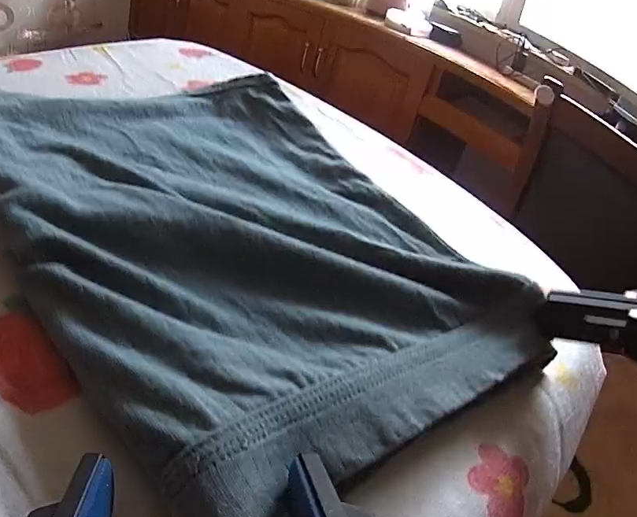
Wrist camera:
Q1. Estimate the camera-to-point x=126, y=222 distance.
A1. Roughly 16.5 centimetres from the viewpoint.

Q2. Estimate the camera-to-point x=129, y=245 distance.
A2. Roughly 16.2 centimetres from the viewpoint.

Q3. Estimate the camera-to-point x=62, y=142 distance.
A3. Roughly 20.3 centimetres from the viewpoint.

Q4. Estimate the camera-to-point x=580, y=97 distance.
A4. Roughly 120.6 centimetres from the viewpoint.

